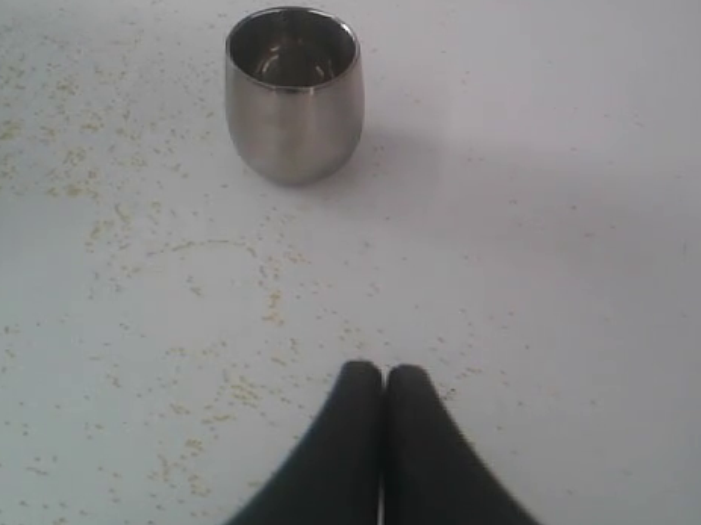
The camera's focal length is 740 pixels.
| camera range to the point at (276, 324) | 36.2 cm |
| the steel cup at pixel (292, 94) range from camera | 35.4 cm |
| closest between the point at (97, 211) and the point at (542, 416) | the point at (542, 416) |
